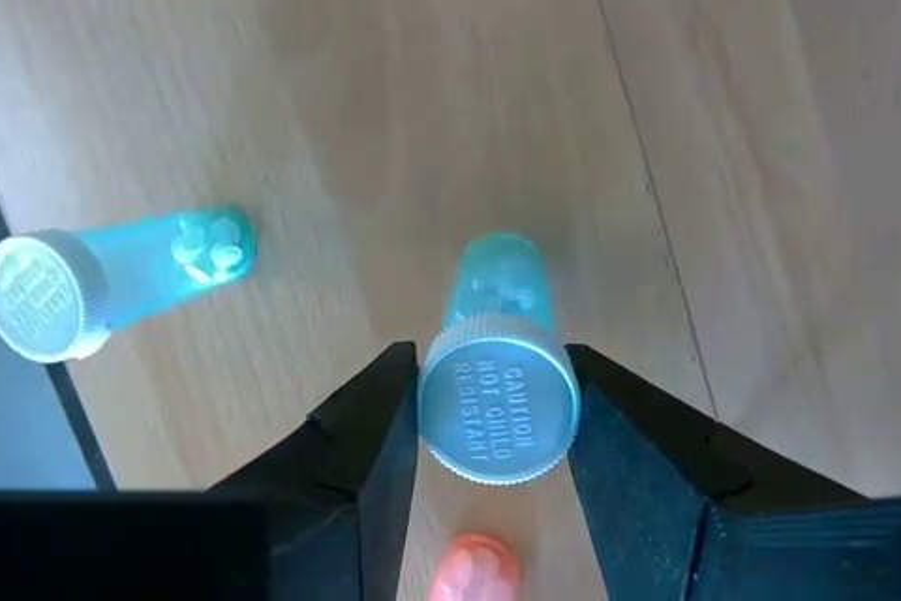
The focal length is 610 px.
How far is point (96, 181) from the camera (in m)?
0.183
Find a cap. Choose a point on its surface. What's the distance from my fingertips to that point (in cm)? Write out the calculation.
Where the fingertips would meet: pixel (501, 374), depth: about 11.0 cm
Cap: pixel (498, 404), depth: about 8.9 cm
Ahead = object depth - fingertip depth = 8.9 - 11.0 = -2.1 cm
Right of the fingertips: about -0.2 cm
Down from the fingertips: about 0.1 cm
Total distance = sqrt(ahead^2 + right^2 + down^2) = sqrt((-2.1)^2 + (-0.2)^2 + 0.1^2) = 2.1 cm
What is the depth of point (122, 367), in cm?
19.7
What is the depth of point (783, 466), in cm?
6.4
